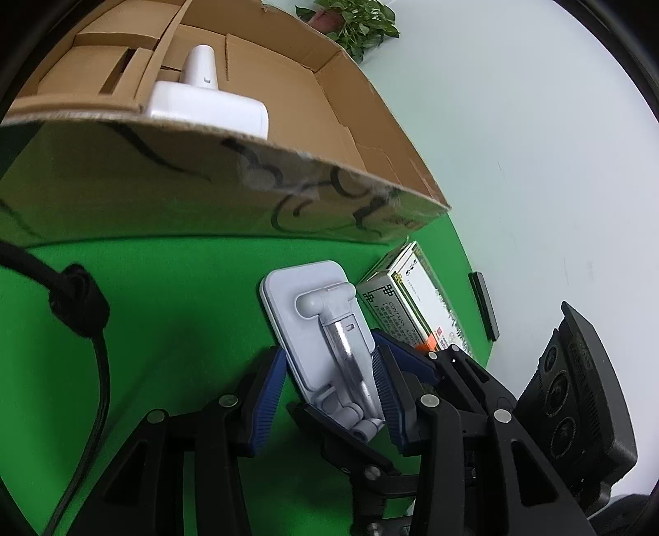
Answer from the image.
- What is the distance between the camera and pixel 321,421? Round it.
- 10 cm
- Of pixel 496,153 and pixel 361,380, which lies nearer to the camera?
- pixel 361,380
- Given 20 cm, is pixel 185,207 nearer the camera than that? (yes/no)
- yes
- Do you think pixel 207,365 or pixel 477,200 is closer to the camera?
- pixel 207,365
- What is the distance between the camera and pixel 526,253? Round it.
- 49 cm
